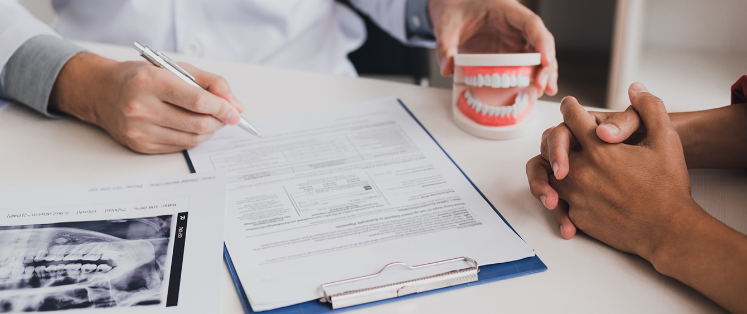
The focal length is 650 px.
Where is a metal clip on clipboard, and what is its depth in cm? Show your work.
Position in the image: (401, 285)
Edges: (319, 299), (479, 269)
Span in the image = sqrt((479 - 319)^2 + (299 - 269)^2) = 163 px
True span: about 9.4 cm
Depth = focal length * true span / span in the image = 650 * 9.4 / 163 = 37.5 cm
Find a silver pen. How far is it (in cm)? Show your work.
Position in the image: (183, 76)
Edges: (135, 43), (261, 135)
Span in the image = sqrt((261 - 135)^2 + (135 - 43)^2) = 156 px
True span: about 12.1 cm
Depth = focal length * true span / span in the image = 650 * 12.1 / 156 = 50.4 cm
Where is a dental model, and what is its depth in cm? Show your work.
Position in the image: (494, 94)
Edges: (491, 139), (498, 54)
Span in the image = sqrt((498 - 491)^2 + (139 - 54)^2) = 85 px
True span: about 7.1 cm
Depth = focal length * true span / span in the image = 650 * 7.1 / 85 = 54.3 cm
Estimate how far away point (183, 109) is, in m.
0.52
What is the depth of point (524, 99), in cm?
54.9
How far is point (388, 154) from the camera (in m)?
0.52
